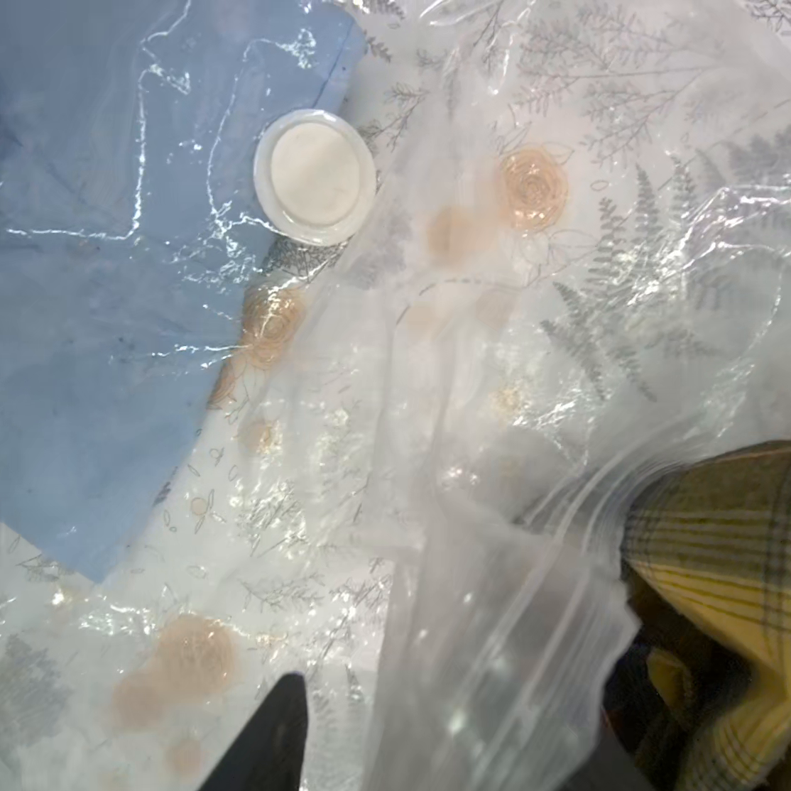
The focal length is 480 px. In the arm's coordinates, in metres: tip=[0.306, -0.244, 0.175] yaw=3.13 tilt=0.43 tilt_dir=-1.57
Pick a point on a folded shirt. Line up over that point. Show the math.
Folded shirt: at (758, 589)
Spot straight below the gripper: (414, 512)
Offset right in the image ≈ 0.094 m
Offset up in the image ≈ 0.006 m, after correcting for the viewing angle (in raw pixels, the point is below the landing spot)
Image right, in the arm's axes = (cos(yaw), sin(yaw)) = (cos(3.13), sin(3.13)) = (-1.000, 0.012)
Image up, in the arm's axes = (-sin(yaw), cos(yaw)) = (-0.012, -1.000)
Move = offset right · image right + offset up · image up = 0.094 · (-1.000, 0.012) + 0.006 · (-0.012, -1.000) = (-0.094, -0.005) m
Target = tip + move = (0.306, -0.244) + (-0.094, -0.005) = (0.212, -0.249) m
Length of the move = √((-0.094)² + (-0.005)²) = 0.094 m
Lined up to begin with (within 0.02 m)? 0.094 ≥ 0.02, so no
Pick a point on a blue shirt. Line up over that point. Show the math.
Blue shirt: at (20, 295)
Spot straight below the gripper: (414, 512)
Offset right in the image ≈ -0.207 m
Offset up in the image ≈ 0.110 m
Image right, in the arm's axes = (cos(yaw), sin(yaw)) = (cos(3.13), sin(3.13)) = (-1.000, 0.012)
Image up, in the arm's axes = (-sin(yaw), cos(yaw)) = (-0.012, -1.000)
Move = offset right · image right + offset up · image up = -0.207 · (-1.000, 0.012) + 0.110 · (-0.012, -1.000) = (0.206, -0.112) m
Target = tip + move = (0.306, -0.244) + (0.206, -0.112) = (0.512, -0.356) m
Length of the move = √(0.206² + (-0.112)²) = 0.234 m
Lined up to begin with (within 0.02 m)? 0.234 ≥ 0.02, so no
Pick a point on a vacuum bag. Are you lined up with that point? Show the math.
Vacuum bag: at (573, 295)
Spot straight below the gripper: (414, 512)
Offset right in the image ≈ 0.082 m
Offset up in the image ≈ 0.105 m
Image right, in the arm's axes = (cos(yaw), sin(yaw)) = (cos(3.13), sin(3.13)) = (-1.000, 0.012)
Image up, in the arm's axes = (-sin(yaw), cos(yaw)) = (-0.012, -1.000)
Move = offset right · image right + offset up · image up = 0.082 · (-1.000, 0.012) + 0.105 · (-0.012, -1.000) = (-0.083, -0.104) m
Target = tip + move = (0.306, -0.244) + (-0.083, -0.104) = (0.223, -0.348) m
Length of the move = √((-0.083)² + (-0.104)²) = 0.133 m
Lined up (within 0.02 m)? 0.133 ≥ 0.02, so no
